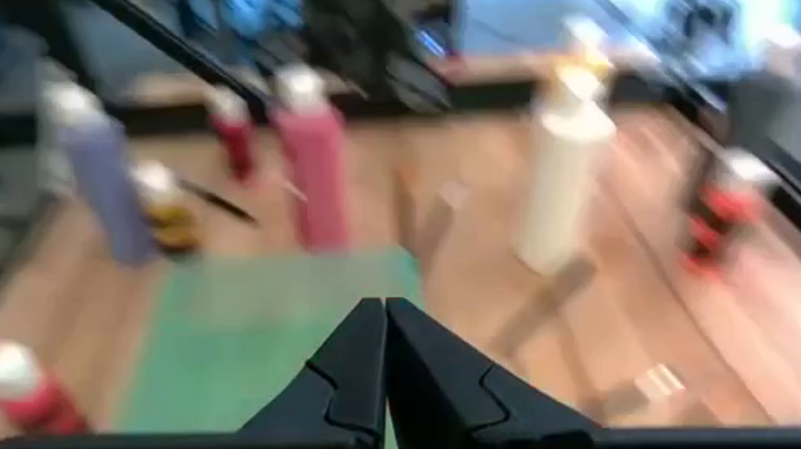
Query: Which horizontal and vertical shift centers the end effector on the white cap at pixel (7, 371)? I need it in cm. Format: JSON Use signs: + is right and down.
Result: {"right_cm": -19.8, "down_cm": 12.0}
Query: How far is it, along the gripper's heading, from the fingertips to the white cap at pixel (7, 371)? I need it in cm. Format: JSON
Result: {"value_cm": 15.1}
